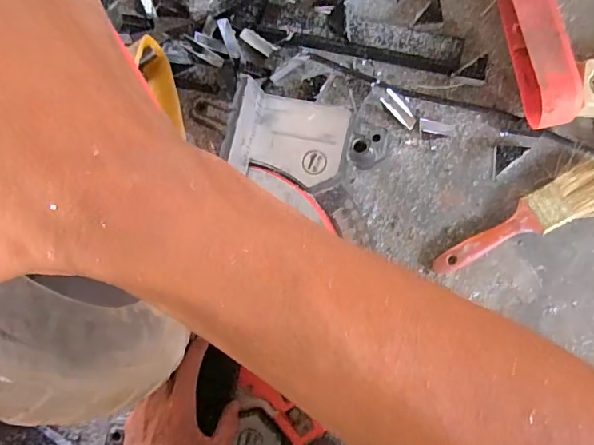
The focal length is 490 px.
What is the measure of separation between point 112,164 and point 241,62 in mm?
530

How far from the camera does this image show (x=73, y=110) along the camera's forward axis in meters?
0.13

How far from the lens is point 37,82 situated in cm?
13.0

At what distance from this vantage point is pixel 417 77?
0.60 meters

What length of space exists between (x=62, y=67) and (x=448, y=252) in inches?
19.19

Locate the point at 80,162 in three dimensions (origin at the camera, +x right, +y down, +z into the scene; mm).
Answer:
(-53, -15, 128)

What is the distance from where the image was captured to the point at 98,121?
136 mm

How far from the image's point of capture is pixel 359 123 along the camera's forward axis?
1.950 feet

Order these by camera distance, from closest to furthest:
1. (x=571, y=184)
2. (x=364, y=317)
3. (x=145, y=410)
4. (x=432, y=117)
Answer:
(x=364, y=317)
(x=145, y=410)
(x=571, y=184)
(x=432, y=117)

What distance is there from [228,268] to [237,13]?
57.7cm

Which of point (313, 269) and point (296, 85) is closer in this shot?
point (313, 269)

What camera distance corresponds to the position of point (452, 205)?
22.35 inches

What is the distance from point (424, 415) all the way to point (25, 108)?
4.98 inches

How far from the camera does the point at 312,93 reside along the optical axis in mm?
610

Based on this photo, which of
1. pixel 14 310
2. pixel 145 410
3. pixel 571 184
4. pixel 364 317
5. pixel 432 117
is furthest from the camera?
pixel 432 117

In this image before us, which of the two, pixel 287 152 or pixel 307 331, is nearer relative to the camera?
pixel 307 331

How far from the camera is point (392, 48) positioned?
0.59 metres

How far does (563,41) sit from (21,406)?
0.56 meters

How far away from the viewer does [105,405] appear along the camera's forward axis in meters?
0.27

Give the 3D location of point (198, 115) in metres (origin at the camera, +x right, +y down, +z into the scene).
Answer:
(-0.122, -0.137, 0.637)

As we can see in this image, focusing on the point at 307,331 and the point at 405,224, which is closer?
the point at 307,331

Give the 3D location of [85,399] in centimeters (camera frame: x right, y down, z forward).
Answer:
(-10.4, 8.8, 25.6)

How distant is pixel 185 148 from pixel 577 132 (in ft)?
1.80
